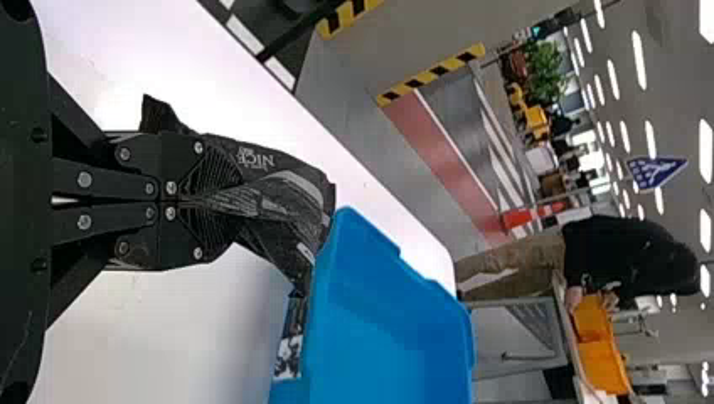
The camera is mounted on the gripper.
Prompt: How far into the scene is the surface at <421, 142>, counting from the camera?
Response: The surface at <421, 142> sits about 313 cm away.

Prompt: How far away does the surface at <357, 223> sit from the point where this was shot?
Response: The camera is 37 cm from the surface at <357, 223>.

Prompt: If I'm looking through this camera, how far away is the surface at <431, 29>?
Response: 216 cm or so.

Prompt: How much more distant from the viewpoint is the surface at <352, 143> than the surface at <118, 347>?
Response: The surface at <352, 143> is 192 cm farther back.

Prompt: Tell me the distance between the camera and the surface at <442, 15>.
Response: Roughly 210 cm from the viewpoint.

